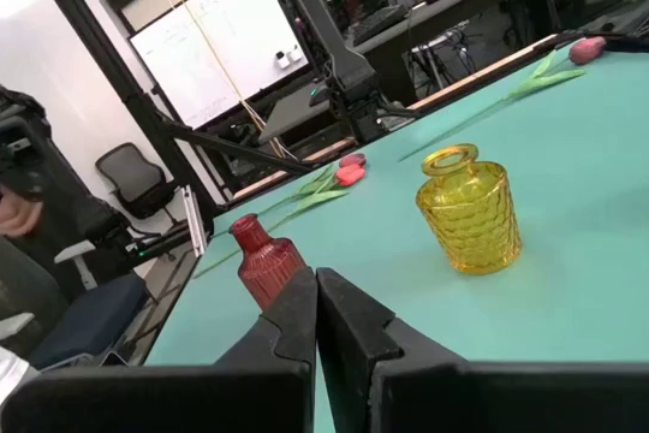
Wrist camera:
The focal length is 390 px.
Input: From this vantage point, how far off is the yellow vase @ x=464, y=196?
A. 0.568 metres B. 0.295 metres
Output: B
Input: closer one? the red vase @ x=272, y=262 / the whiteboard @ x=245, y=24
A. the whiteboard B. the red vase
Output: B
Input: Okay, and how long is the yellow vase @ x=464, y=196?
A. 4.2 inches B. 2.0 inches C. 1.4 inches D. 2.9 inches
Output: A
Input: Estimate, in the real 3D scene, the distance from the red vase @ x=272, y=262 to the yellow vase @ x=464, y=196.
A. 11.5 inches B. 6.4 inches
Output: B
